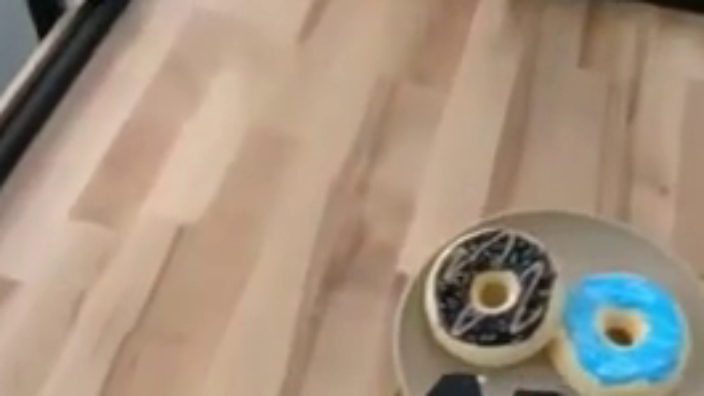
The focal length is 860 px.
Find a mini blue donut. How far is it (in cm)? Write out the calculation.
Location: (622, 349)
Edges: (562, 325), (686, 354)
Size in the image = √((686 - 562)² + (354 - 325)²) = 127 px
True size ≈ 7.1 cm
Depth = focal length · true size / size in the image = 860 · 7.1 / 127 = 48.1 cm
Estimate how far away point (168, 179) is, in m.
0.576
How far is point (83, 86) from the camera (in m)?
0.617
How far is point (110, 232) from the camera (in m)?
0.550
